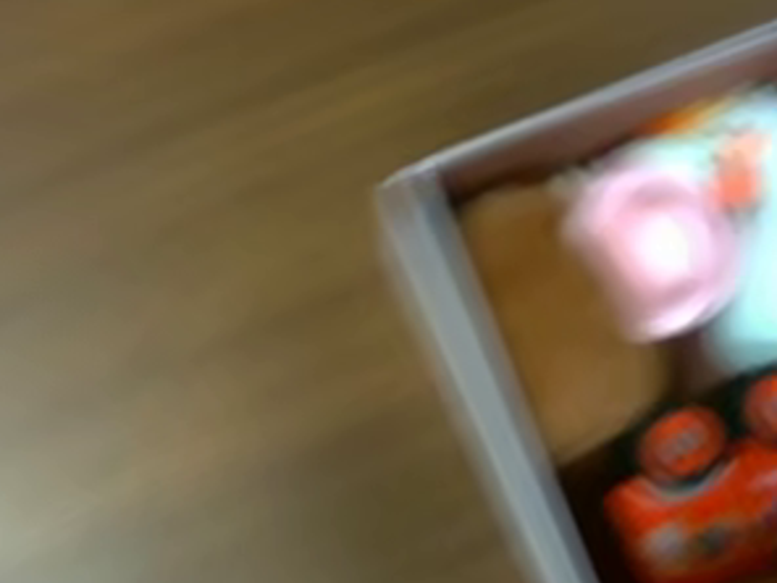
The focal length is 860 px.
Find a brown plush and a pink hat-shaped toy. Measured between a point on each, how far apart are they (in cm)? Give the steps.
Brown plush: at (589, 374), depth ≈ 30.8 cm
Pink hat-shaped toy: at (649, 229), depth ≈ 32.5 cm
Offset in the image plane ≈ 6.1 cm
Depth offset = 32.5 − 30.8 = 1.7 cm
Total distance = √(offset in the image plane² + depth offset²) = √(6.1² + 1.7²) = 6.3 cm
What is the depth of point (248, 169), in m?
0.394
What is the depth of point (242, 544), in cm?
37.3
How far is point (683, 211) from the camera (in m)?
0.330
